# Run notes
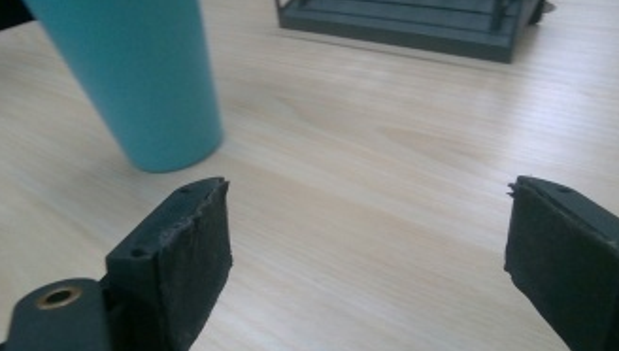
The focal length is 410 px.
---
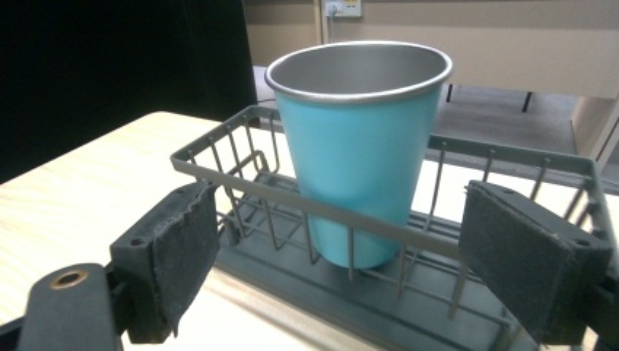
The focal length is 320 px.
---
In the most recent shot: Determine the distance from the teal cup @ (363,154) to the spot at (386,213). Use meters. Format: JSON {"result_m": 0.041}
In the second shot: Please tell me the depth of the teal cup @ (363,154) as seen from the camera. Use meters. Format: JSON {"result_m": 0.134}
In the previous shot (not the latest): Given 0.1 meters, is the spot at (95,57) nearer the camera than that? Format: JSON {"result": false}
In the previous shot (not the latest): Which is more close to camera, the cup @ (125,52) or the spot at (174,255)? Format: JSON {"result": "spot at (174,255)"}
